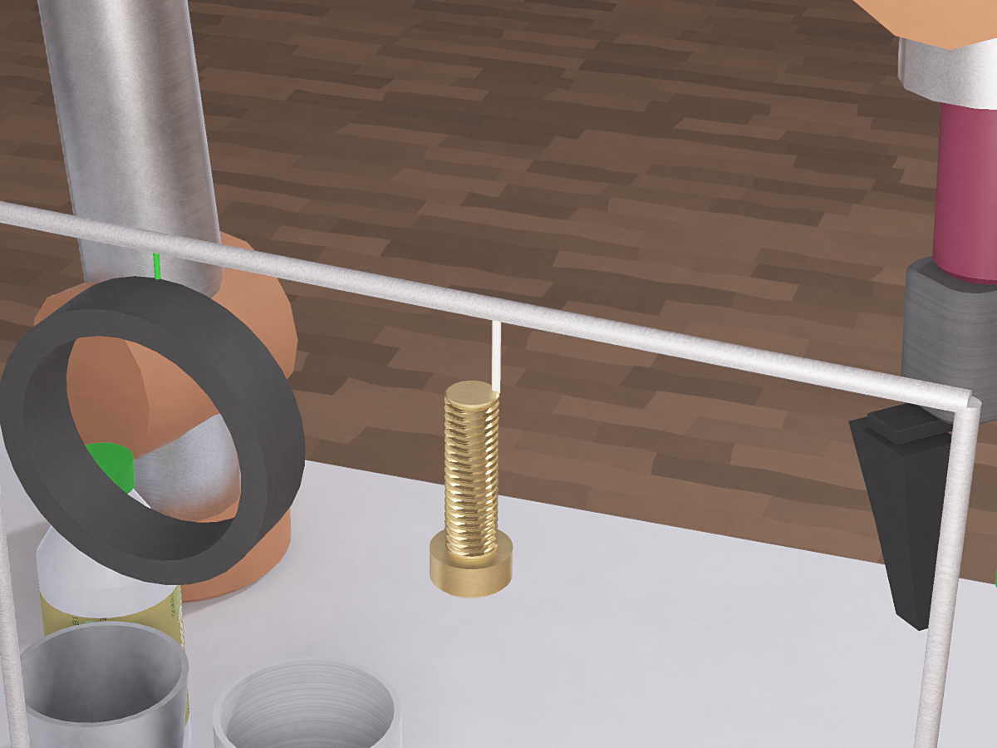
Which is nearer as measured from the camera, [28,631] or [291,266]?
[291,266]

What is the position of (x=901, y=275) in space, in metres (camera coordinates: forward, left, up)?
(2.949, -0.538, 0.131)

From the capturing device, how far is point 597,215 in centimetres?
311.1

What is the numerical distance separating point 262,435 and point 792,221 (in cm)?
251.2

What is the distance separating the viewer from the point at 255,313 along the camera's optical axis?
112.9 cm

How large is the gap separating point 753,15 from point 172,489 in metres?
2.87

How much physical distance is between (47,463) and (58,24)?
416 millimetres

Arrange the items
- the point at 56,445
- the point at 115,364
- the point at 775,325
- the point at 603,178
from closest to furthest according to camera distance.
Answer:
the point at 56,445 < the point at 115,364 < the point at 775,325 < the point at 603,178

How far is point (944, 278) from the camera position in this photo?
0.78 meters

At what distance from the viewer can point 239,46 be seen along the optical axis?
370.5cm

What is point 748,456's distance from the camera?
8.285 ft

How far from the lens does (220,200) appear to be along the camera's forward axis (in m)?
3.14

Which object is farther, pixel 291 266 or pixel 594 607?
pixel 594 607

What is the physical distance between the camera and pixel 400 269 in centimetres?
295.0

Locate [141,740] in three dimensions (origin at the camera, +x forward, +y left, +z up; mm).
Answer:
(919, 148, -153)

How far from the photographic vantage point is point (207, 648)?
1.12 m

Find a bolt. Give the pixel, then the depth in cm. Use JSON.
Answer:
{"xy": [471, 498], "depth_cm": 63.9}

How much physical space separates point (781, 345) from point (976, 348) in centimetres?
200.7
